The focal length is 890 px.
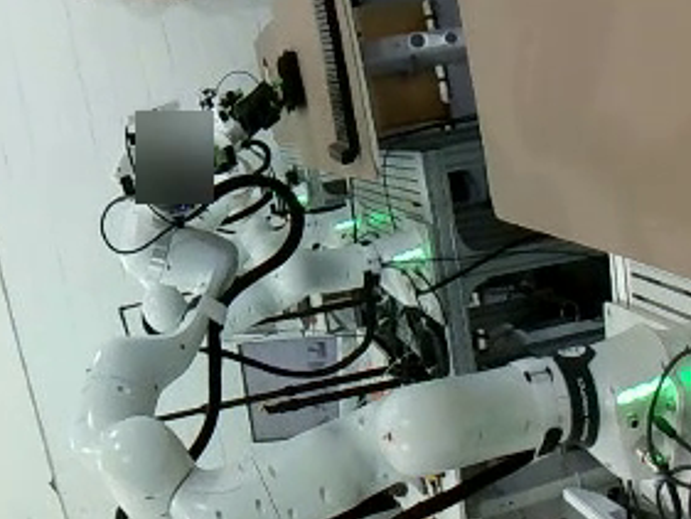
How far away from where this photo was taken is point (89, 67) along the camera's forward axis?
15.658 feet

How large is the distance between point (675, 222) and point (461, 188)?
1414 mm

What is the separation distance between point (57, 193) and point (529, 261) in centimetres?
337.8

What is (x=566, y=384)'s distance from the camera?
106.1cm

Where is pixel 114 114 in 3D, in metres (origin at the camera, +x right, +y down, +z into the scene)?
(-1.274, -0.832, 4.851)

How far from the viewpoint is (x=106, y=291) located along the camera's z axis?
4.99m

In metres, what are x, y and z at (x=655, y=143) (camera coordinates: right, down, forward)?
(0.288, -0.110, 0.790)

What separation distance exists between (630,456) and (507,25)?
55.0cm

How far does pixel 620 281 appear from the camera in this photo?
47.46 inches

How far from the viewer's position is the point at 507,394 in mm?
1044

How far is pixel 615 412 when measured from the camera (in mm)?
1053

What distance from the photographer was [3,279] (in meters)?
4.83

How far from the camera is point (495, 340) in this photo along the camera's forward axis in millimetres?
2426

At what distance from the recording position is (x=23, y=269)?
4.86 meters

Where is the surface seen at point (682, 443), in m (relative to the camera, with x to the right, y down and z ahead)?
(0.413, 0.211, 1.014)
